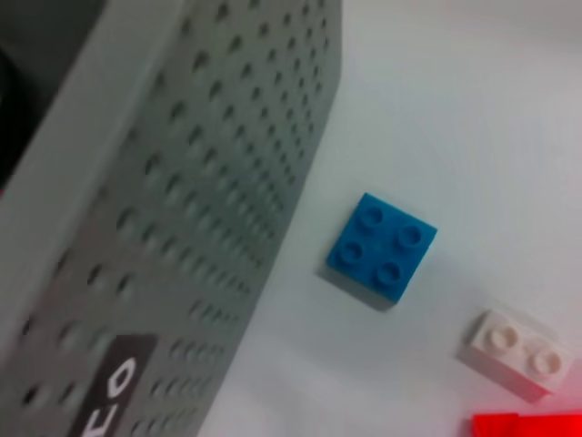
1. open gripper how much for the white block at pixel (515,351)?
Approx. 1.6 cm.
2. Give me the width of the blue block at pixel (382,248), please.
Approx. 3.0 cm.
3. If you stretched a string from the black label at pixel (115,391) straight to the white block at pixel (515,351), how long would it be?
Approx. 13.9 cm.
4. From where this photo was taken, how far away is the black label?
Approx. 11.4 cm.
